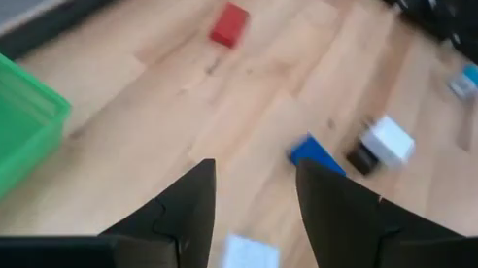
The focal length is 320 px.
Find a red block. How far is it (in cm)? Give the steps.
Position in the image: (227, 28)
Endpoints: (219, 19), (241, 32)
Size in the image = √((241 − 219)² + (32 − 19)²) = 26 px
Physical size ≈ 3.2 cm
Distance = focal length × physical size / size in the image = 320 × 3.2 / 26 = 39.4 cm
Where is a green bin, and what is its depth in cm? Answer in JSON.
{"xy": [3, 114], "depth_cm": 27.9}
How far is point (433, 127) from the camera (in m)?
0.441
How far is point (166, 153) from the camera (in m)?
0.310
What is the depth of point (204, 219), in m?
0.081
